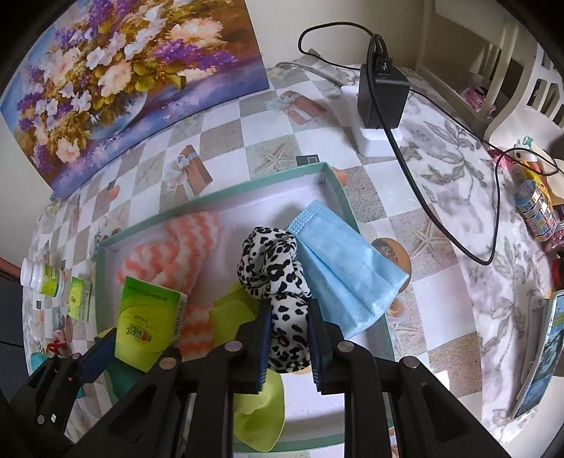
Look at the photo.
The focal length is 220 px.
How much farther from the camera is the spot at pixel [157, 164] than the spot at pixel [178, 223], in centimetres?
Around 8.0 cm

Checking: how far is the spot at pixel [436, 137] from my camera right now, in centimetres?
Around 21.7 cm

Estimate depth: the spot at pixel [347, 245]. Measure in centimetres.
Around 13.9 cm

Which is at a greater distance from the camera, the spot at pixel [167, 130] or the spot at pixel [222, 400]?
The spot at pixel [167, 130]

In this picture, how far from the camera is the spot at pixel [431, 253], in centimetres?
Around 17.3 cm

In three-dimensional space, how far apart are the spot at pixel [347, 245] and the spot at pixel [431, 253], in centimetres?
Around 10.5 cm

